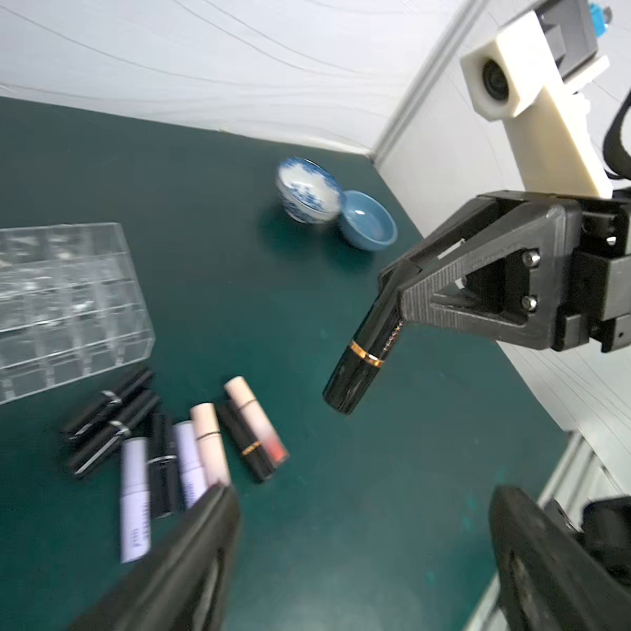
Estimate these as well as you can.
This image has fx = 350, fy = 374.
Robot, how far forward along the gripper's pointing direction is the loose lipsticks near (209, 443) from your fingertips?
About 16.8 centimetres
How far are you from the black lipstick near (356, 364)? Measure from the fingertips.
About 7.2 centimetres
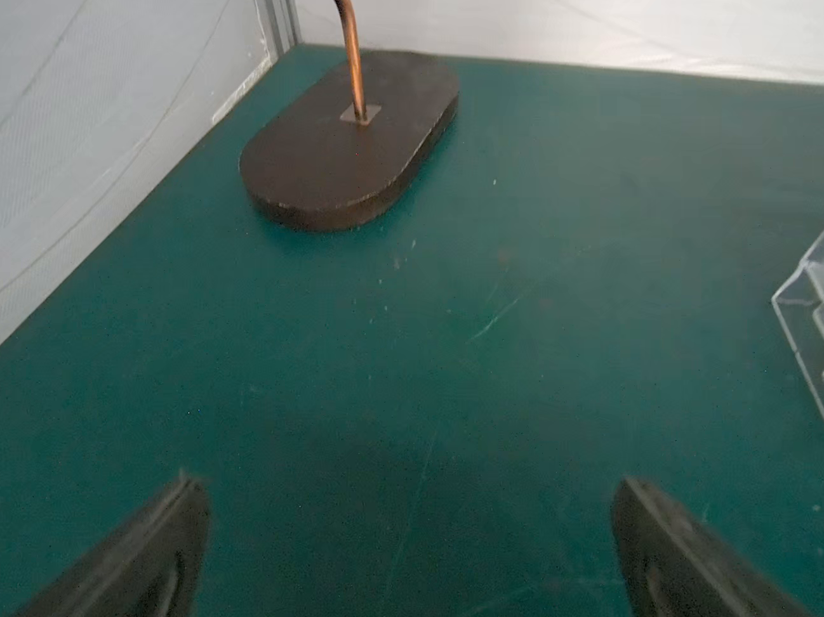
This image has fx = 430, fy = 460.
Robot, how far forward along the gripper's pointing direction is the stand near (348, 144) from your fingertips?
About 23.2 centimetres
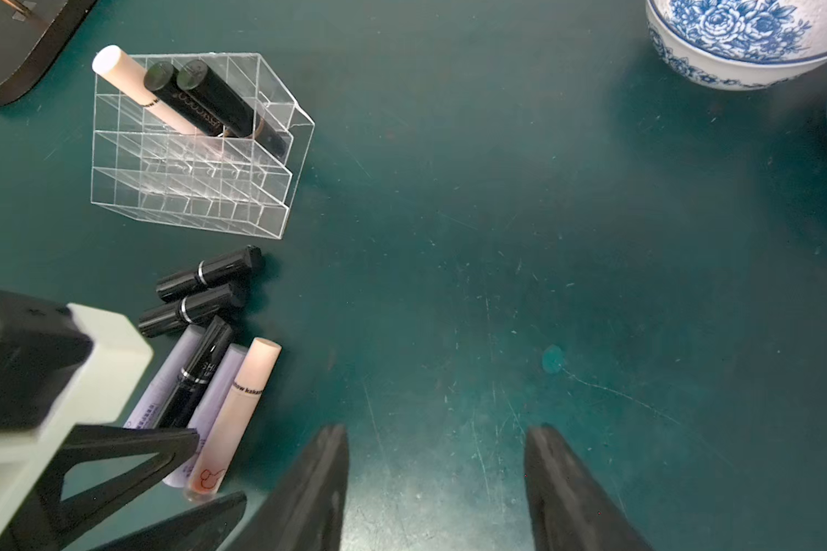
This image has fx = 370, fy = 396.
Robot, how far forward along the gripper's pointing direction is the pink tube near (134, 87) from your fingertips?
About 17.8 centimetres
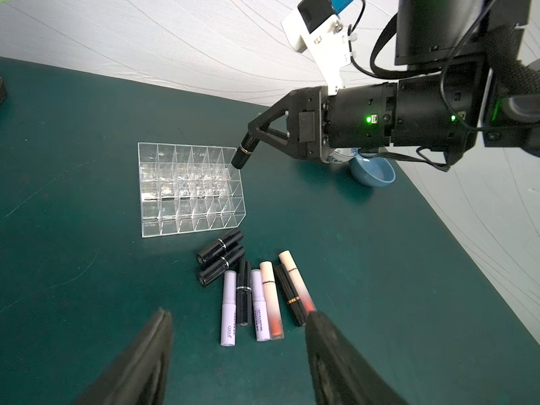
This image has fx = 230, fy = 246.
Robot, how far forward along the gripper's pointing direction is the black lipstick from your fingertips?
About 22.1 centimetres
